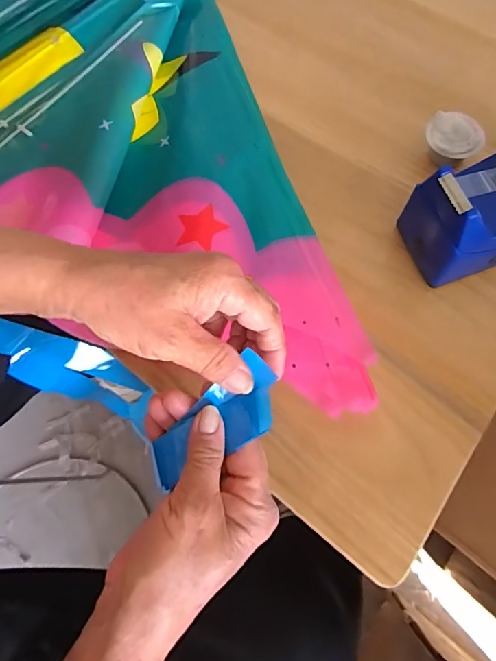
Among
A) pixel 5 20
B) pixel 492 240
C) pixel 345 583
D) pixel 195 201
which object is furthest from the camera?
pixel 5 20

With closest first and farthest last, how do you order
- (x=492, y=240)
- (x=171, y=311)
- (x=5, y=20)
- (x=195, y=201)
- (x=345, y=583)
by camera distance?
(x=171, y=311), (x=492, y=240), (x=195, y=201), (x=345, y=583), (x=5, y=20)

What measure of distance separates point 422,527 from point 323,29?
50.9 centimetres

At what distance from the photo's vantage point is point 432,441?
328 millimetres

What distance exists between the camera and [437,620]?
0.746m

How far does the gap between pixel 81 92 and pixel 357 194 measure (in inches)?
11.72

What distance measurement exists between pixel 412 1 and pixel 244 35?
0.211 meters

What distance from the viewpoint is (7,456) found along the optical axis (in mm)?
901

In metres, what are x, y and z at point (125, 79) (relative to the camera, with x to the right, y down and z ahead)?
(-0.123, -0.259, 0.433)

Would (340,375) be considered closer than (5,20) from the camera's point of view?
Yes

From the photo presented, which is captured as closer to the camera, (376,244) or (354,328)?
(354,328)

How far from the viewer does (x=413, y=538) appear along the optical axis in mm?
313

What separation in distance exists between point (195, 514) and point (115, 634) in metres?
0.058

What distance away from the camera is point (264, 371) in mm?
264

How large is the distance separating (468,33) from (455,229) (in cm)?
34.1

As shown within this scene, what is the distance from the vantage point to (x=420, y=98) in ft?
1.373

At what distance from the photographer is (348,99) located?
42.4 centimetres

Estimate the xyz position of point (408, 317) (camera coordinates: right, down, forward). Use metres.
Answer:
(0.137, -0.013, 0.359)

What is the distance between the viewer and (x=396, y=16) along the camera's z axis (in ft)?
1.492

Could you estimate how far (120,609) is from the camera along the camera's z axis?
24.1 centimetres

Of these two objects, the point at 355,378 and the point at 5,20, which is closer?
the point at 355,378

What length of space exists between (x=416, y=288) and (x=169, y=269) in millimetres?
228

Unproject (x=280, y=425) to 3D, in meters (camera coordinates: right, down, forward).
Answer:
(0.028, 0.067, 0.348)
